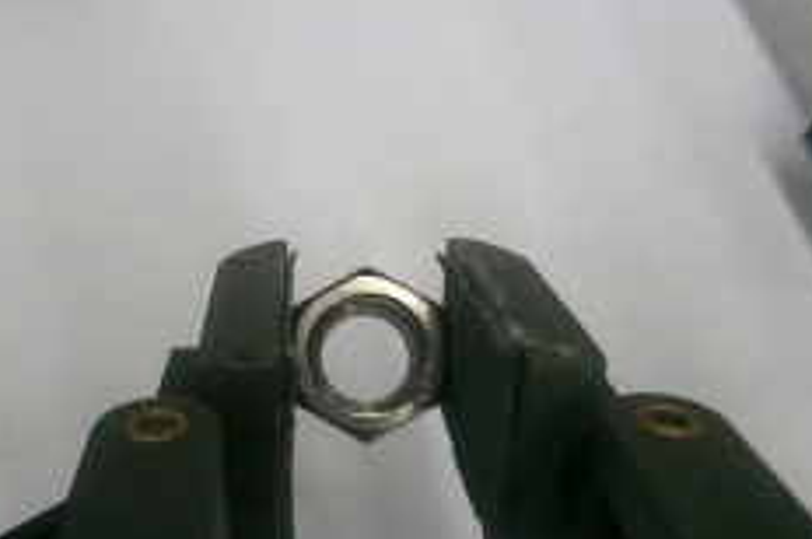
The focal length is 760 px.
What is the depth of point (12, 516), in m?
0.152
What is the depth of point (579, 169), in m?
0.151
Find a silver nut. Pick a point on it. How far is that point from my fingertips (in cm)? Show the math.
Where the fingertips would meet: at (374, 373), depth ≈ 11.2 cm
Silver nut: at (369, 295), depth ≈ 9.4 cm
Ahead = object depth - fingertip depth = 9.4 - 11.2 = -1.8 cm
Right of the fingertips ≈ -0.2 cm
Down from the fingertips ≈ -1.1 cm
Straight-line distance = sqrt(ahead^2 + right^2 + down^2) = sqrt((-1.8)^2 + (-0.2)^2 + (-1.1)^2) = 2.1 cm
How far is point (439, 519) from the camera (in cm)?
14.0
